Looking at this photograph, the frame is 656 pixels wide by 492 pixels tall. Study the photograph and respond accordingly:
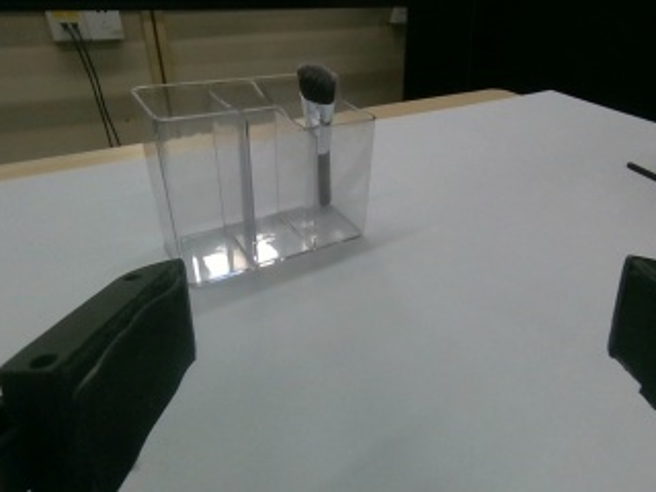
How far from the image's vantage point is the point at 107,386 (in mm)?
66

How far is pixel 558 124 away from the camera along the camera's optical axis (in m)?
0.54

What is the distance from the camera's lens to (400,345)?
0.23m

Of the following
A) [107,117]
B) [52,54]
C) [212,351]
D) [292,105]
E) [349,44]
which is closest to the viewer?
[212,351]

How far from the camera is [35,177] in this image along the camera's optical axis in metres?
0.38

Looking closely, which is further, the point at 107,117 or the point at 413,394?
the point at 107,117

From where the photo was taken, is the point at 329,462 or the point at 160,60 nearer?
the point at 329,462

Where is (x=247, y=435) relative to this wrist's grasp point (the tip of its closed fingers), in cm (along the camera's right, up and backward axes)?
(-5.1, -7.2, -7.6)

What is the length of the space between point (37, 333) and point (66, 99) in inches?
49.57

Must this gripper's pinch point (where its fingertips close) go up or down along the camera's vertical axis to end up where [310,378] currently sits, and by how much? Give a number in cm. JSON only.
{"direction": "down", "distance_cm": 5.6}

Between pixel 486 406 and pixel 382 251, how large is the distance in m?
0.13

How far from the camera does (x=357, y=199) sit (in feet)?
0.97

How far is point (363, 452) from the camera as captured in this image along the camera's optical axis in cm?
18.2

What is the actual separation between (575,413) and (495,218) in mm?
179

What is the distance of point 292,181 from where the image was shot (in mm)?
261

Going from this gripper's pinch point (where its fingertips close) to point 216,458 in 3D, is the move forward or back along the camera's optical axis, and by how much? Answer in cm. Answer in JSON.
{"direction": "forward", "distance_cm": 6.7}

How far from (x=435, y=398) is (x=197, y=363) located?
0.377ft

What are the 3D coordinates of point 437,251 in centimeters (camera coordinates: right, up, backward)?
(7.6, -0.4, -30.4)

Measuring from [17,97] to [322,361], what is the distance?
4.392 ft

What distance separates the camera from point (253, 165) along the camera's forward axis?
0.796 feet

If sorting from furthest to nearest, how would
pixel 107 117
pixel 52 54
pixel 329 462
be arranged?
pixel 107 117, pixel 52 54, pixel 329 462

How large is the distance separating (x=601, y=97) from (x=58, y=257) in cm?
124.5

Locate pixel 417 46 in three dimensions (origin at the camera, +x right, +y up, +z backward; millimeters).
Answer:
(286, 638, -1400)

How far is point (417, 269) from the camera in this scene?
0.941 feet

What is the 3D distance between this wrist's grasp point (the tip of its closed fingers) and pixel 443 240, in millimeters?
214

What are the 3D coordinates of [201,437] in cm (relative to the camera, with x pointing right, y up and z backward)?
(-5.2, -7.9, -18.7)
